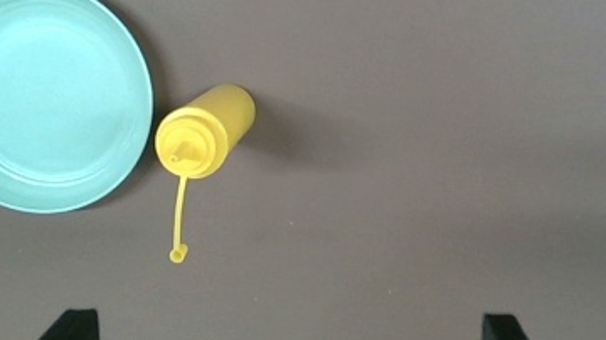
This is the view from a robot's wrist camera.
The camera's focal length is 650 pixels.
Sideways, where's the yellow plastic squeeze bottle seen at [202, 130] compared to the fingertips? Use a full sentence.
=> The lateral offset of the yellow plastic squeeze bottle seen at [202, 130] from the gripper fingertips is 73 millimeters to the left.
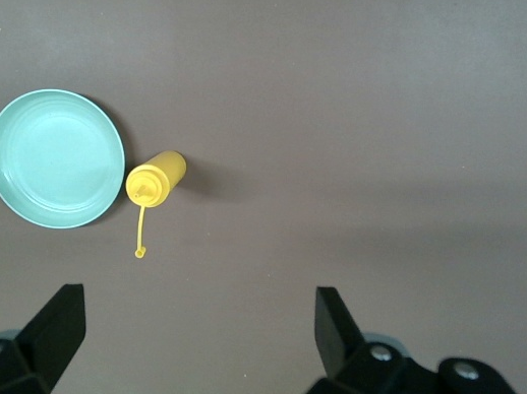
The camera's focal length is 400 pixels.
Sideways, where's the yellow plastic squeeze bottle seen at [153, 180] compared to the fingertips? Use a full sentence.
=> The lateral offset of the yellow plastic squeeze bottle seen at [153, 180] from the gripper fingertips is 67 millimeters to the left.
